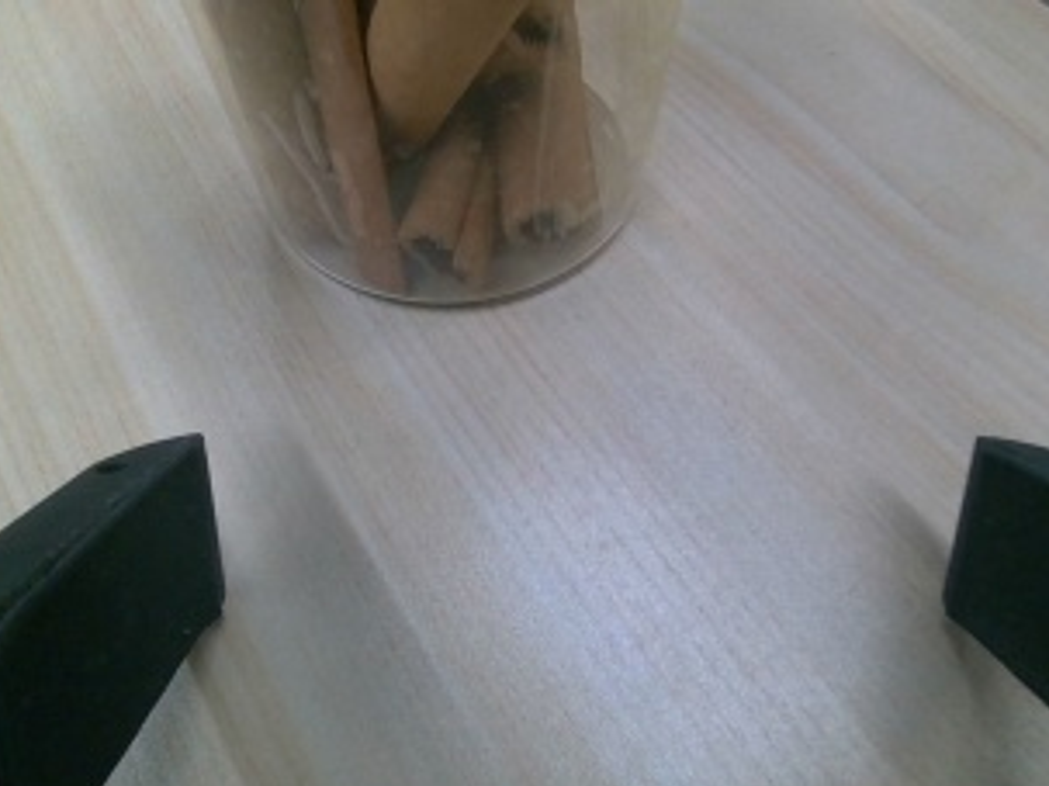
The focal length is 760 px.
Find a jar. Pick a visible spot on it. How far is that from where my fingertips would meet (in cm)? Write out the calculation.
Where the fingertips would meet: pixel (574, 458), depth ≈ 11.2 cm
Jar: pixel (448, 119), depth ≈ 9.3 cm
Forward = object depth − fingertip depth = 9.3 − 11.2 = -1.9 cm
Right of the fingertips ≈ -1.7 cm
Down from the fingertips ≈ -4.3 cm
Distance = √(forward² + right² + down²) = √((-1.9)² + (-1.7)² + (-4.3)²) = 5.0 cm
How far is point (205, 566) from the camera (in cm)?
8.3
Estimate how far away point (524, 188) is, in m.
0.10
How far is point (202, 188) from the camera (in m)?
0.13
